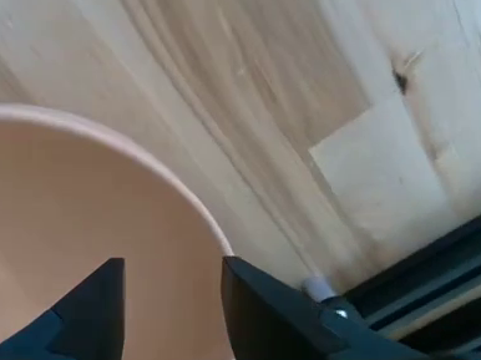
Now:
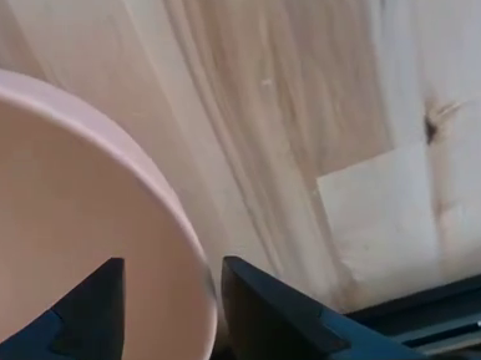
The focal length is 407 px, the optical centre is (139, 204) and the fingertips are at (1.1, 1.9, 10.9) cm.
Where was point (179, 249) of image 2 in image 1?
[205, 241]
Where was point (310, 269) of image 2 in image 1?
[329, 239]
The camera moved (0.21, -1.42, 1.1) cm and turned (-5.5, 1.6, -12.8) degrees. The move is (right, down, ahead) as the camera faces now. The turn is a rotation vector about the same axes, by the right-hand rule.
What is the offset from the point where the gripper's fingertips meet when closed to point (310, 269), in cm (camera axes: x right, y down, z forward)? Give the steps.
Match in image 1: (329, 239)
Lens distortion: small
With the camera's turn undone = (329, 239) rotated by (5.5, -1.6, 12.8) degrees = (306, 239)
Shift in y = 239 - 269 = -30 px
Pixels from centre = 239 - 204 = 35 px
Depth = (focal length * move down - pixels from centre * move ahead) / shift = (407 * (-1.42) - 35 * 1.1) / (-30) = (-577.94 - 38.5) / (-30) = -616.44 / (-30) = 20.5 cm
Right of the camera = (x - centre x) * depth / focal length = (310 - 139) * 20.5 / 407 = 8.6 cm
Down from the camera = (y - centre y) * depth / focal length = (269 - 204) * 20.5 / 407 = 3.3 cm
Offset = (right, down, depth) - fingertips = (8.6, 3.3, 20.5) - (1.1, 1.9, 10.9) = (7.5, 1.4, 9.6) cm
Between the fingers? no
